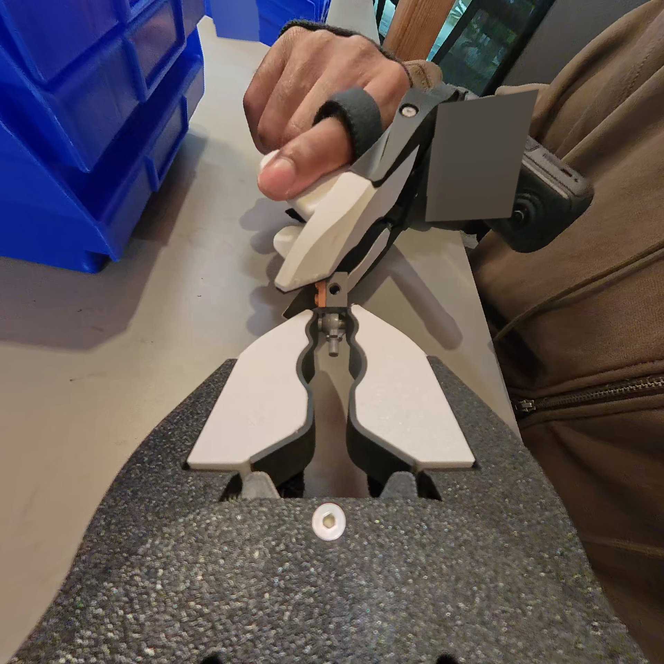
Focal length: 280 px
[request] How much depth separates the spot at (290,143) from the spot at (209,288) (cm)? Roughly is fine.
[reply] 7cm
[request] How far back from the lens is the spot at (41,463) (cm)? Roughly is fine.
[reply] 12cm
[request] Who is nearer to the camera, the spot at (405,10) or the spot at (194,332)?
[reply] the spot at (194,332)
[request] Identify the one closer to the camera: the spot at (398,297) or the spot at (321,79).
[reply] the spot at (321,79)
